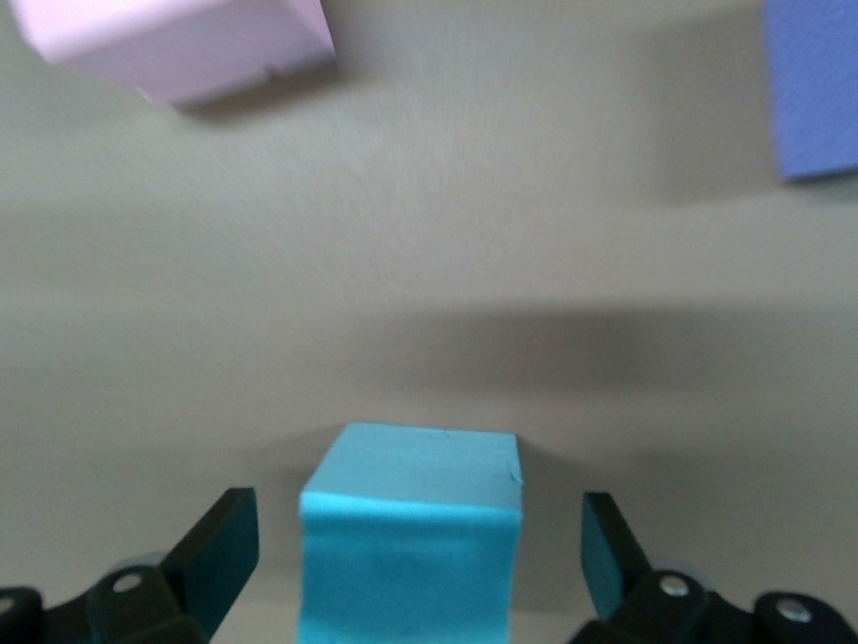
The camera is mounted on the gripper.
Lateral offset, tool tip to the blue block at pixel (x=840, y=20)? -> right by 0.115 metres
